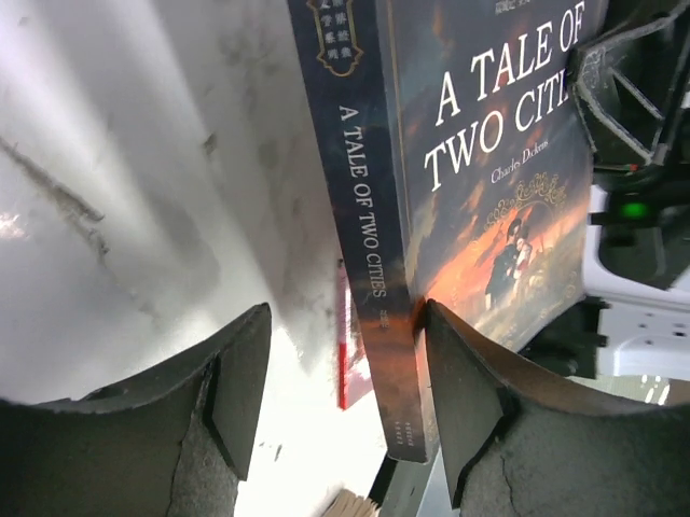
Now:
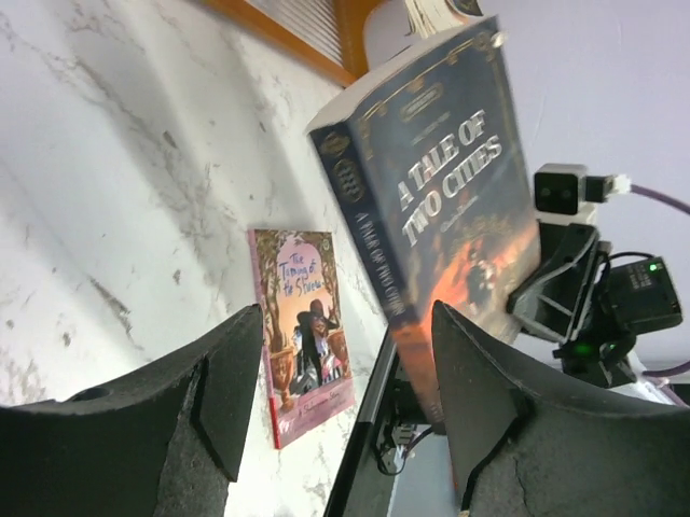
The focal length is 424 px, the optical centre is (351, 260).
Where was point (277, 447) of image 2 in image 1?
[342, 406]
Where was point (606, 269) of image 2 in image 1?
out of view
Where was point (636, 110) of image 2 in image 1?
out of view
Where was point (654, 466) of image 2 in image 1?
on the gripper
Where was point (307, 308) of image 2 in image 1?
hidden
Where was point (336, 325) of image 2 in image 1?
hidden
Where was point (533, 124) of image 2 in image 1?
out of view
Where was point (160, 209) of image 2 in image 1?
out of view
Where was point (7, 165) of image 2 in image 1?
out of view
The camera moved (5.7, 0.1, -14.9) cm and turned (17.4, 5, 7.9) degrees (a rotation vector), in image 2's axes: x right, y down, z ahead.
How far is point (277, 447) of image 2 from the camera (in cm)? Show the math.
Match in image 1: (342, 406)
Lens distortion: small
With the camera's turn undone = (342, 406) rotated by (-17.4, -5, -7.9) degrees = (334, 576)
Disparity in y = 576 − 447 = 129 px
Pixels from centre = 576 − 260 = 316 px
Depth = (focal length × move down − pixels from centre × move ahead) ÷ disparity = (424 × 0.1 − 316 × (-14.9)) ÷ 129 = (42.4 − (-4708.4)) ÷ 129 = 4750.8 ÷ 129 = 36.8 cm
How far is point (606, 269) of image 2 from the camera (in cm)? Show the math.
Match in image 1: out of view, so can't triangulate
Estimated depth ≈ 39.8 cm
